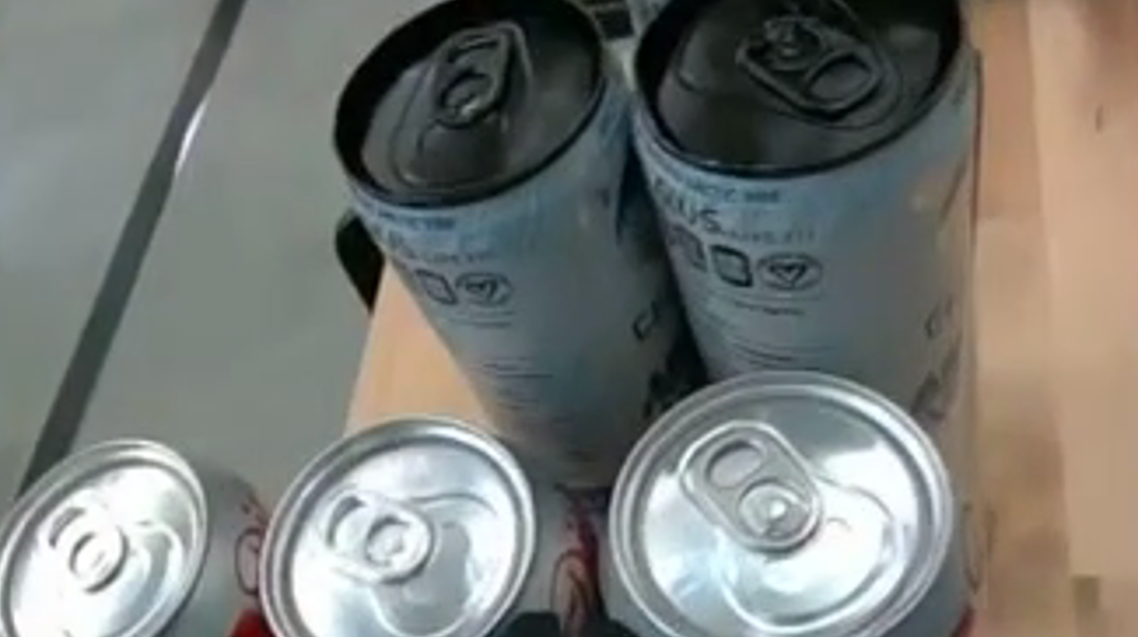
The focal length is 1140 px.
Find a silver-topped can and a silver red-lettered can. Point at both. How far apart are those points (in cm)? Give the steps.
Silver-topped can: pixel (786, 579), depth ~ 17.8 cm
Silver red-lettered can: pixel (124, 628), depth ~ 21.7 cm
Gap across the image ~ 11.6 cm
Depth gap = 21.7 - 17.8 = 3.9 cm
Total distance = sqrt(gap across the image**2 + depth gap**2) = sqrt(11.6**2 + 3.9**2) = 12.2 cm
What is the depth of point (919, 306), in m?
0.204
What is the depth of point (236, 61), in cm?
216.5
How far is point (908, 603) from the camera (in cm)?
17.1
